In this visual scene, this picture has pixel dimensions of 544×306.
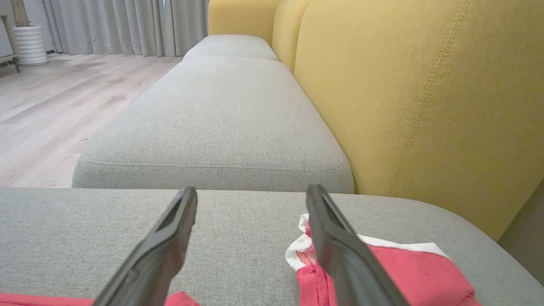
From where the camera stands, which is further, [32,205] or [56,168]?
[56,168]

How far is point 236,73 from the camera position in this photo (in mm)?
1009

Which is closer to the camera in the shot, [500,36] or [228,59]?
[500,36]

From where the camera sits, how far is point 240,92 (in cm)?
80.0

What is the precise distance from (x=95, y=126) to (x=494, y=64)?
1.597 meters

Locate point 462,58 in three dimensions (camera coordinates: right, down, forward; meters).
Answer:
(0.266, -0.132, 0.405)

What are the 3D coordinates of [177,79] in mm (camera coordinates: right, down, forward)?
(-321, -247, 906)

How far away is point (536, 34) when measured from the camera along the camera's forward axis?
1.256 feet

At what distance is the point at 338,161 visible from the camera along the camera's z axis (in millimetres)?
557

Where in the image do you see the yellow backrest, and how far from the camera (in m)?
(445, 74), 0.418 m

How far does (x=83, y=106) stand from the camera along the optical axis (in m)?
1.637

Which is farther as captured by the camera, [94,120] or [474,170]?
[94,120]

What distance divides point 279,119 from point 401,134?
26.7cm

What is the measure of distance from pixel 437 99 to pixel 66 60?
11.865 ft

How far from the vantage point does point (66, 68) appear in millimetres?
2523

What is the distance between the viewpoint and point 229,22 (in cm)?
250.0

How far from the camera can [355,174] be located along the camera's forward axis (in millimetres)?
590

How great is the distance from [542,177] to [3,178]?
1.569 metres
